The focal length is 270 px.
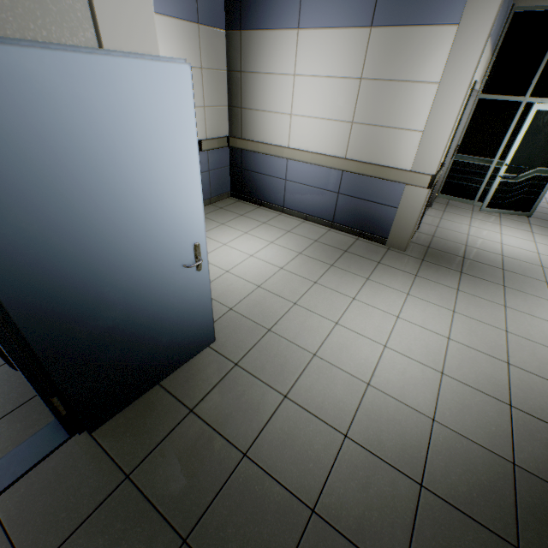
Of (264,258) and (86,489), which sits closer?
(86,489)

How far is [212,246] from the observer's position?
399 centimetres

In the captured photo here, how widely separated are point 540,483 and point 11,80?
3.38 meters

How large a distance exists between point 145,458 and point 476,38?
4.72 metres

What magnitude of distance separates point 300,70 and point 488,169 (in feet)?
15.2

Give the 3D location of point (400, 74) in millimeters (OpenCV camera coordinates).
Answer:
(1520, -2395, 3297)

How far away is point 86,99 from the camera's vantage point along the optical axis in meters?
1.10

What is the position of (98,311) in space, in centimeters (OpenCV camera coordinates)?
(-96, 20, 150)

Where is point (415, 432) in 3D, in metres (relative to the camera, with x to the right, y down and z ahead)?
(1.02, 1.14, 1.97)

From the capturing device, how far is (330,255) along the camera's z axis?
13.0 ft

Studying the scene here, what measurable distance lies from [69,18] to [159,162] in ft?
1.94

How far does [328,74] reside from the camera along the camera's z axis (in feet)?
12.2

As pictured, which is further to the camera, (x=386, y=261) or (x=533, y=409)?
(x=386, y=261)

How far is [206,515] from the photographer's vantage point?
1.53 metres

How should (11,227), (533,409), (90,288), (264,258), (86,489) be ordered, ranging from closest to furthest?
(11,227) → (90,288) → (86,489) → (533,409) → (264,258)

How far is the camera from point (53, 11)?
3.42 feet

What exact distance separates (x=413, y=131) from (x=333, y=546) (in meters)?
4.10

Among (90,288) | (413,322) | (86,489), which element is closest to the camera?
(90,288)

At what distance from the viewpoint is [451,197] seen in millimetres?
6367

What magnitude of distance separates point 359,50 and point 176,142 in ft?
10.7

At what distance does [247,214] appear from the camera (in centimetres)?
500

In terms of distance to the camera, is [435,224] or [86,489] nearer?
[86,489]

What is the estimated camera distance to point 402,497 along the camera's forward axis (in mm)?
1654
